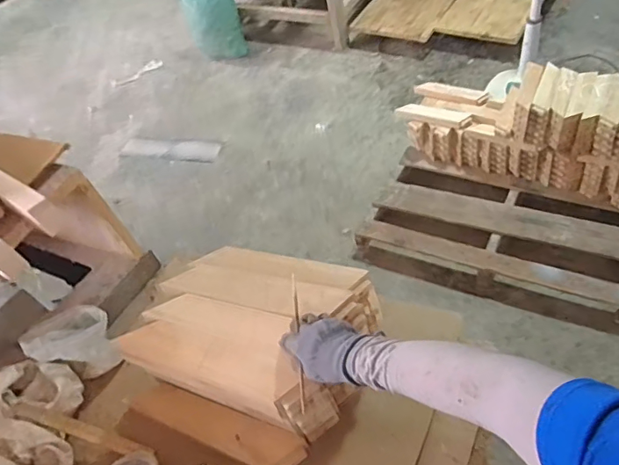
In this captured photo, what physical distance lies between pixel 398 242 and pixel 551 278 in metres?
0.534

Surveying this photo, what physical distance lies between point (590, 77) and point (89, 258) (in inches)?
64.07

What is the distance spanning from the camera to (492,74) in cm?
242.9

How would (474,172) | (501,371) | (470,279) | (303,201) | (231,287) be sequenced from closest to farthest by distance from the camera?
(501,371) → (231,287) → (470,279) → (474,172) → (303,201)

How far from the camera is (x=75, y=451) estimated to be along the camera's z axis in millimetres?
774

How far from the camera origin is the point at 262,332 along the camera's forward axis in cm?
69.8

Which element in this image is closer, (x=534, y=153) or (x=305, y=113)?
(x=534, y=153)

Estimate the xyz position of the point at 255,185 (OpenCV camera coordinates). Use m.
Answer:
(-0.206, -0.186, 2.166)

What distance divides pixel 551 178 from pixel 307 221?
94.0 centimetres

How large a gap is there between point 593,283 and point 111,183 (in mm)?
2060

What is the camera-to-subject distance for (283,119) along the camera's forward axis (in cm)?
240.0

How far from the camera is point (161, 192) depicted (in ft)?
7.574

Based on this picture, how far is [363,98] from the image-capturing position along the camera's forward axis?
243.3 cm

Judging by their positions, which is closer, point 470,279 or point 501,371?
point 501,371

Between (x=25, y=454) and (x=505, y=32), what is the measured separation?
98.25 inches

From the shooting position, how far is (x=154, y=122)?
8.475 feet

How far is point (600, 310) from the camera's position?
4.641ft

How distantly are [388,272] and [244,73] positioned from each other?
4.878 ft

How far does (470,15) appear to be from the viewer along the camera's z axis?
8.247 ft

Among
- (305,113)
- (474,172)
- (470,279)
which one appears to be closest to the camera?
(470,279)

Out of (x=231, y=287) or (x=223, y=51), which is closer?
(x=231, y=287)

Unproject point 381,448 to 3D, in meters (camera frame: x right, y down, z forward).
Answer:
(0.105, 0.314, 0.673)

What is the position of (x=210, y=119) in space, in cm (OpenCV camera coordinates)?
(-44.4, -52.5, 252.4)
